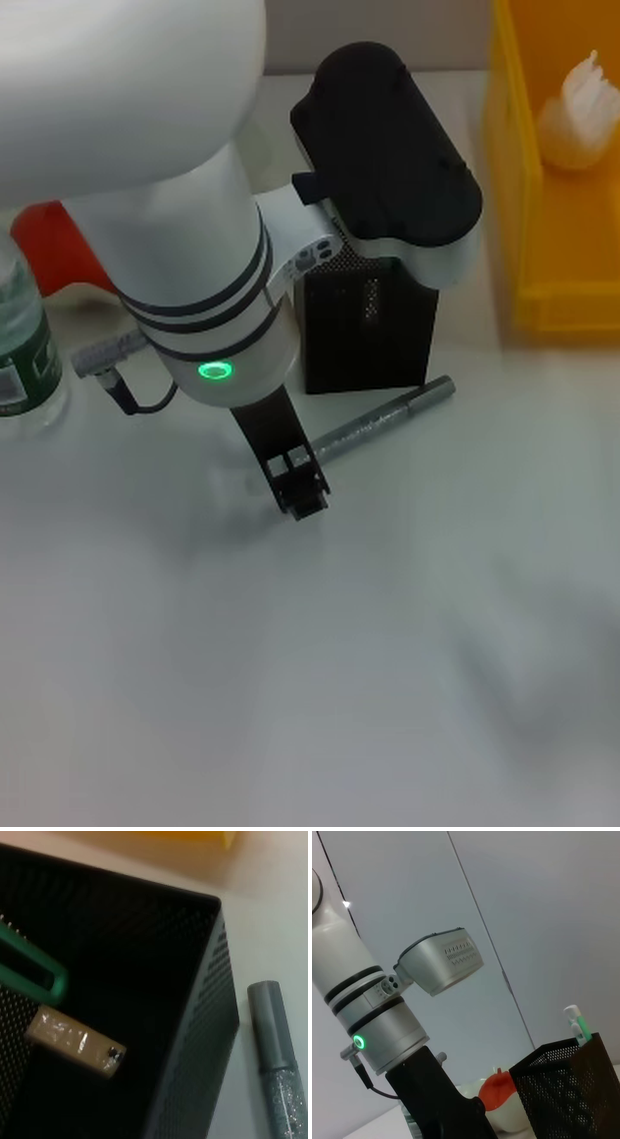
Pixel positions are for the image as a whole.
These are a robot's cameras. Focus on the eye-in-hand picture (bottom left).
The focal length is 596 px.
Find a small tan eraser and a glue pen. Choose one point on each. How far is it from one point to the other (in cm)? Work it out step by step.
Small tan eraser: pixel (77, 1043), depth ≈ 19.9 cm
Glue pen: pixel (289, 1115), depth ≈ 20.5 cm
Gap across the image ≈ 7.6 cm
Depth gap = 20.5 - 19.9 = 0.6 cm
Straight-line distance = √(gap across the image² + depth gap²) = √(7.6² + 0.6²) = 7.6 cm
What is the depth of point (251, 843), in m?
0.237
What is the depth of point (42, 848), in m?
0.245
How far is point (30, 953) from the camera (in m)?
0.186
